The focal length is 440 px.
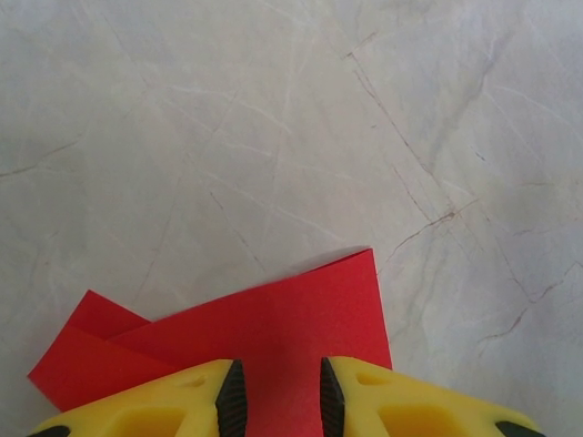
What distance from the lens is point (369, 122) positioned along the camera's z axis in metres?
0.115

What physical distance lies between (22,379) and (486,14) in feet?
0.526

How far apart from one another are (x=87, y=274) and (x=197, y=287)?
0.071ft

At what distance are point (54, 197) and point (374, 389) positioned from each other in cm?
6.4

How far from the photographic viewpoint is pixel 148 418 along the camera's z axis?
0.232 ft

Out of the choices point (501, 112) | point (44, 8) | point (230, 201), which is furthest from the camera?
point (501, 112)

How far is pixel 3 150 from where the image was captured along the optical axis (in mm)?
70

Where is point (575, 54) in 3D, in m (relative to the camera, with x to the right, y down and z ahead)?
(0.114, -0.066, 0.176)

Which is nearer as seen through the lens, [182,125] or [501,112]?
[182,125]

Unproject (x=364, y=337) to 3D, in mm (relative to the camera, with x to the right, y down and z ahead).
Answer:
(19, 31, 116)

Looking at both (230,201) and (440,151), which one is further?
(440,151)

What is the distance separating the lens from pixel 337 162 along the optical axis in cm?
10.9

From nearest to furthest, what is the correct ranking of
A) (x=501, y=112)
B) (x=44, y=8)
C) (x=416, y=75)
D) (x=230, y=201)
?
(x=44, y=8), (x=230, y=201), (x=416, y=75), (x=501, y=112)

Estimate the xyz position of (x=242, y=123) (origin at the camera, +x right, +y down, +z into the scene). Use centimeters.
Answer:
(-1.1, -2.1, 9.4)

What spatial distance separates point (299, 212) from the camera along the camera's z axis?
4.06 inches

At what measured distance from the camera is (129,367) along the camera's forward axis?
0.082 meters

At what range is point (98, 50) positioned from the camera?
0.077 m

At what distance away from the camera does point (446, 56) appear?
0.132 meters

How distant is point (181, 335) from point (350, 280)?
0.149 feet

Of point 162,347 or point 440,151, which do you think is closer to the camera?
point 162,347

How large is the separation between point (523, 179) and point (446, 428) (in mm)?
115

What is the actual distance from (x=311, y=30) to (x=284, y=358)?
0.256ft

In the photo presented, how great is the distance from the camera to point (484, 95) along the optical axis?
14.3 cm
